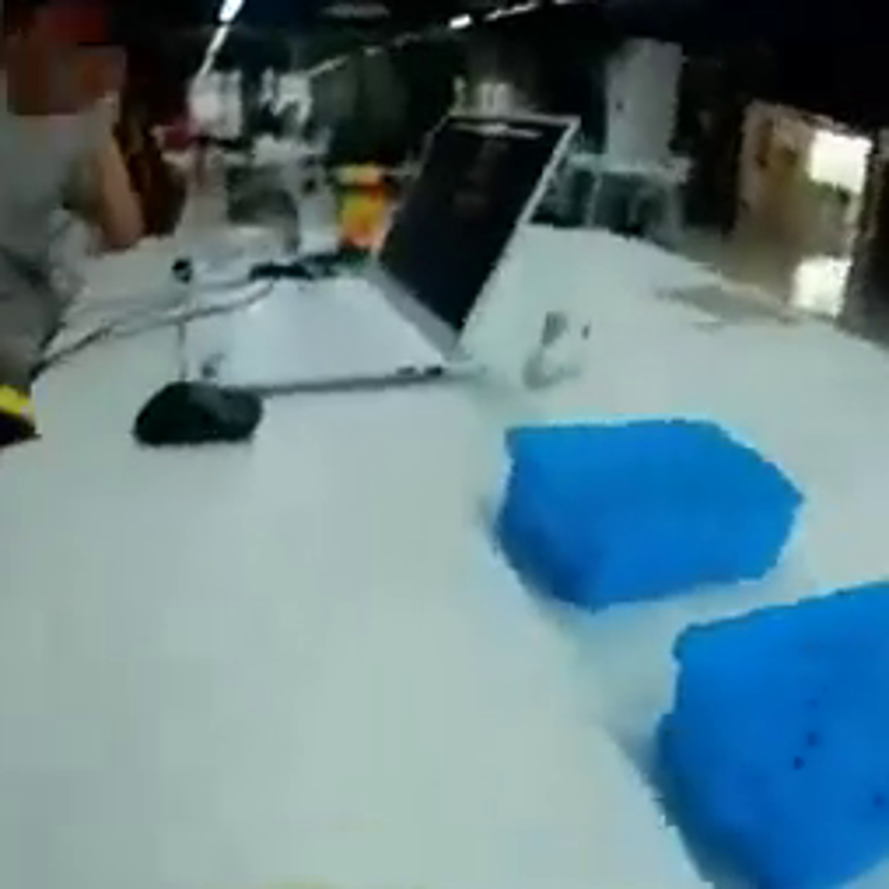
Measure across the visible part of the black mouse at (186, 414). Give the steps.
Actual size ≈ 9.4 cm
Opposite edges: (138, 414), (260, 414)
Size in the image = 260 - 138 = 122 px
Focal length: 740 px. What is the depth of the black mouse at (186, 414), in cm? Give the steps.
Depth = focal length * actual size / size in the image = 740 * 9.4 / 122 = 57.0 cm
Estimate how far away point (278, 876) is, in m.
0.251
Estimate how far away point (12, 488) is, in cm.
49.2
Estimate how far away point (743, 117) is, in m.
3.393
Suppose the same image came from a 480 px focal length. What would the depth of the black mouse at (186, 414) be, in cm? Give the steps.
Depth = focal length * actual size / size in the image = 480 * 9.4 / 122 = 37.0 cm
